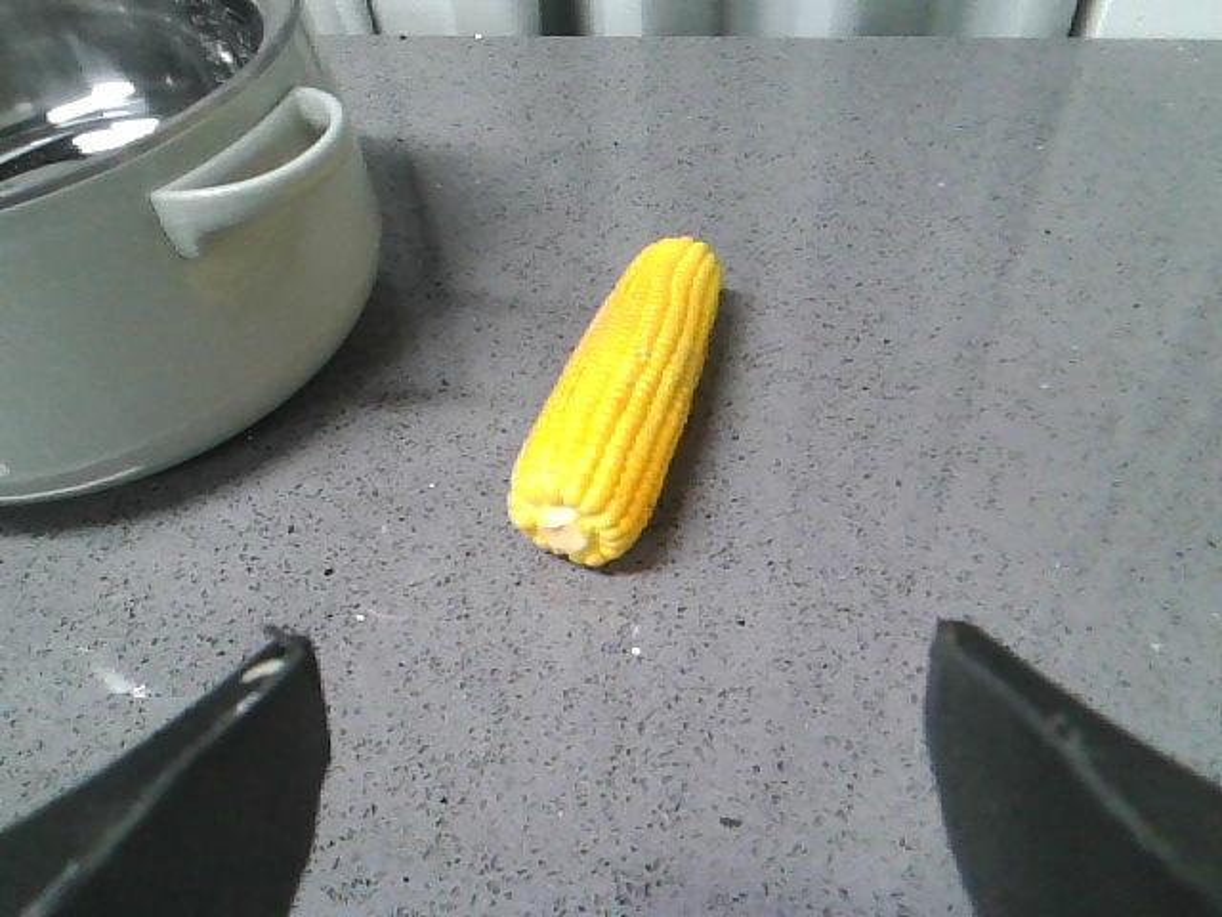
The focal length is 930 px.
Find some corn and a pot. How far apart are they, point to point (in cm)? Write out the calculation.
Corn: at (596, 453), depth ≈ 30.9 cm
Pot: at (188, 209), depth ≈ 28.9 cm
Gap across the image ≈ 14.6 cm
Depth gap = 30.9 − 28.9 = 2.0 cm
Distance = √(gap across the image² + depth gap²) = √(14.6² + 2.0²) = 14.7 cm
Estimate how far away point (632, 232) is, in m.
0.465
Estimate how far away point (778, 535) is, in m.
0.336
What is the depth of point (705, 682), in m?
0.300
